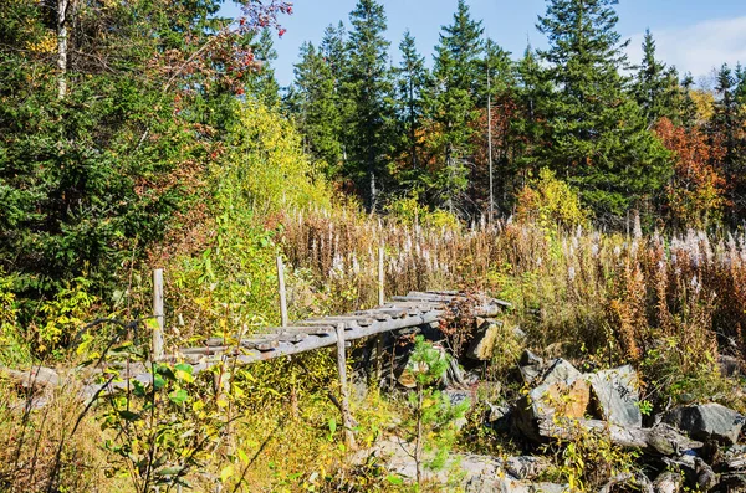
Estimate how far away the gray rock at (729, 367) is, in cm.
630.5
